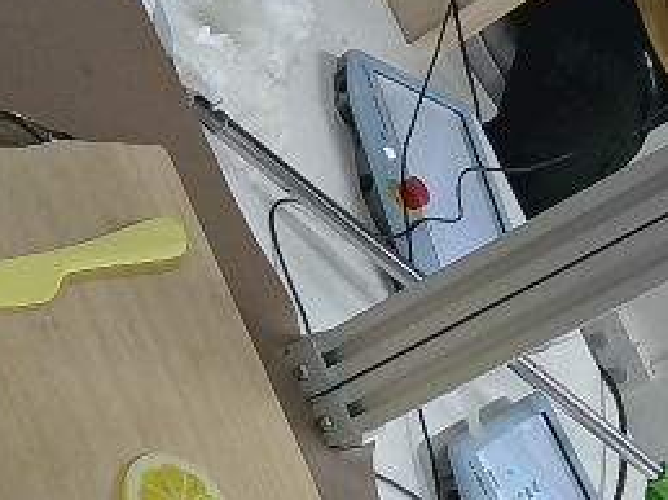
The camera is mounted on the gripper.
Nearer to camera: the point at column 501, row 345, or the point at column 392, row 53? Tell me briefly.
The point at column 501, row 345 is nearer.
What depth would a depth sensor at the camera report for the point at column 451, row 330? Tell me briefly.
0.641m.
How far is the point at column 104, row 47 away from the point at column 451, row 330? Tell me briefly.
approx 0.260m
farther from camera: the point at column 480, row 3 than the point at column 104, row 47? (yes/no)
Yes.
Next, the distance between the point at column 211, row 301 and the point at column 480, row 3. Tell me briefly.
Best guess: 0.768m.
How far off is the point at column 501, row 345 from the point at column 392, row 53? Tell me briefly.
That's roughly 0.722m.
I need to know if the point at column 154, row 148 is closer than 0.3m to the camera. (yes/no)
No.
